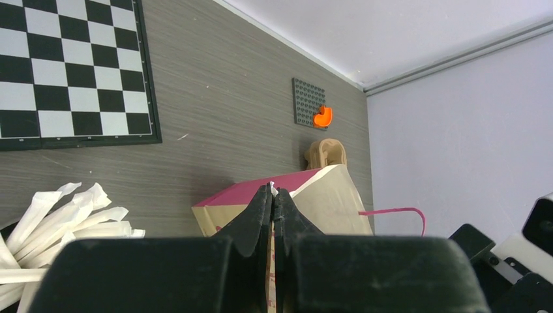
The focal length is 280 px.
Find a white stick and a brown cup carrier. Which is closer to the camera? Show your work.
White stick: pixel (23, 275), depth ~ 24.1 cm
Brown cup carrier: pixel (325, 153), depth ~ 73.3 cm
Compare the depths: 24.1 < 73.3
Closer to the camera: white stick
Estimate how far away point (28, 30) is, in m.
0.37
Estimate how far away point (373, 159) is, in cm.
100.1
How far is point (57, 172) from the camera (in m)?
0.38
